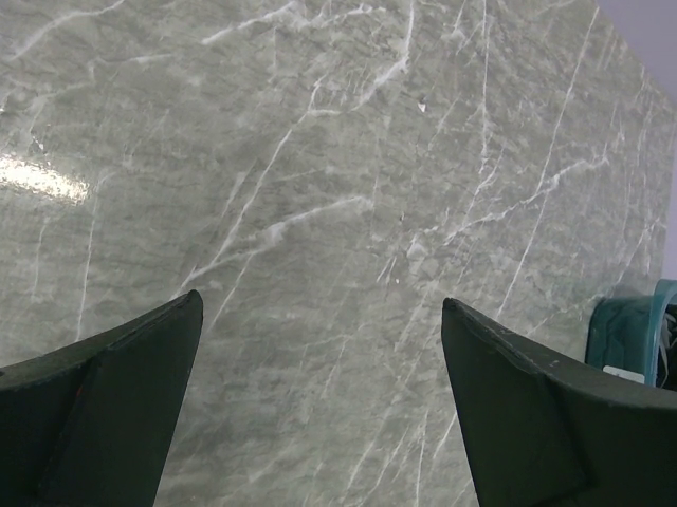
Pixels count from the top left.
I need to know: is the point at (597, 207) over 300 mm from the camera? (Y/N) Y.
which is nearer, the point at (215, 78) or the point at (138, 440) point at (138, 440)
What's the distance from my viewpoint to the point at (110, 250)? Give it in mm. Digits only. 234
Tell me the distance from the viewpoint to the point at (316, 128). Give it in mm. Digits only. 310
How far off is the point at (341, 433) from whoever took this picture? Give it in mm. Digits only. 325
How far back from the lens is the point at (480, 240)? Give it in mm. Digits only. 420
